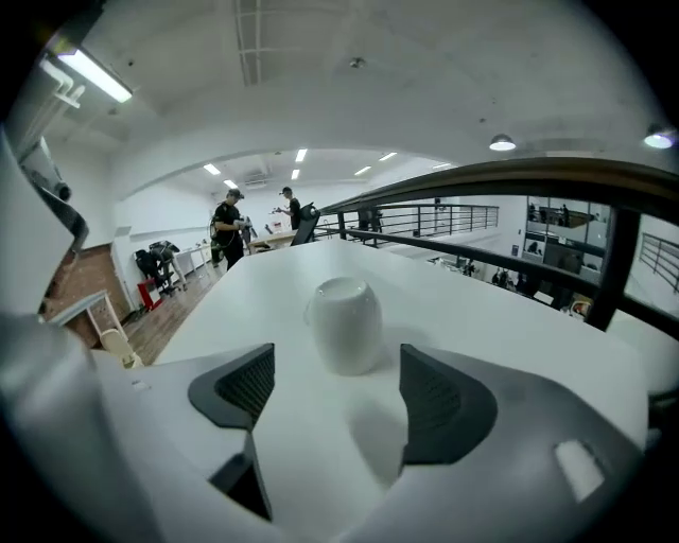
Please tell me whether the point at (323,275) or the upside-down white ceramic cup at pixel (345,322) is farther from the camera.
The point at (323,275) is the more distant one.

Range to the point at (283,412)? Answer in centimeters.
Looks like 11.0 centimeters.

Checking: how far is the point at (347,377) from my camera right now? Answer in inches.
That's 5.6 inches.

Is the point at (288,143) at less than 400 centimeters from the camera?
Yes

